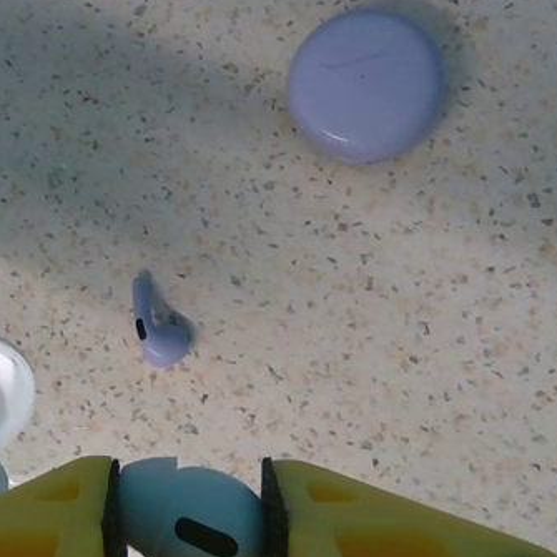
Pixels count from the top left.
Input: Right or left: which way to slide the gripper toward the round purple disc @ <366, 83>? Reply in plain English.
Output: Measured against the claw, the round purple disc @ <366, 83> lies right.
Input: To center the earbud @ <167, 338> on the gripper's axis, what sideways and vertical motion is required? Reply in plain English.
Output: The sideways and vertical offset from the gripper's axis to the earbud @ <167, 338> is 0.8 centimeters left and 5.2 centimeters down.
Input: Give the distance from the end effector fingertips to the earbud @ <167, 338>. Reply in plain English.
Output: The gap between the jaw tips and the earbud @ <167, 338> is about 13.0 centimeters.
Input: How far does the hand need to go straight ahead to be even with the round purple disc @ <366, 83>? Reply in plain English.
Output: In the pointing direction, the distance still to close between the jaws and the round purple disc @ <366, 83> is 13.5 centimeters.
